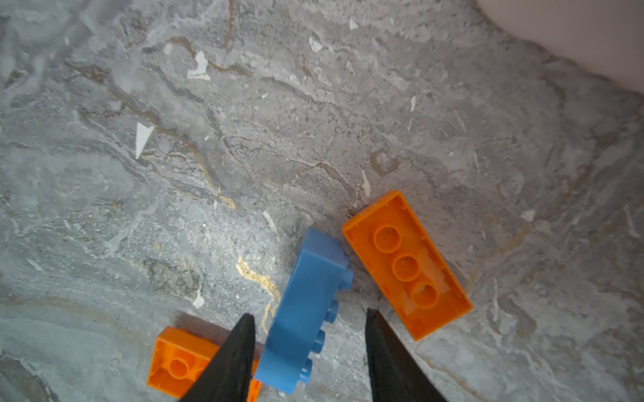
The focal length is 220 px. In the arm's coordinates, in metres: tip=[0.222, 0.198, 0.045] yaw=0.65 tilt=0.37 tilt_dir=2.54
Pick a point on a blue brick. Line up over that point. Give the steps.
Blue brick: at (306, 306)
Where the gripper would land: (304, 320)
Gap right in the picture ≈ 0.001 m
Gap up in the picture ≈ 0.007 m
Picture right, in the arm's axes = (cos(yaw), sin(yaw)) = (cos(0.65), sin(0.65)) = (0.796, 0.605)
Picture up, in the arm's axes = (-sin(yaw), cos(yaw)) = (-0.605, 0.796)
Move = gap right × picture right + gap up × picture up = 0.001 × (0.796, 0.605) + 0.007 × (-0.605, 0.796) = (-0.003, 0.006) m
Target = tip + move = (0.222, 0.198) + (-0.003, 0.006) = (0.219, 0.204) m
Length of the move = √((-0.003)² + 0.006²) = 0.007 m
Lined up already (within 0.02 m)? 0.007 < 0.02, so yes
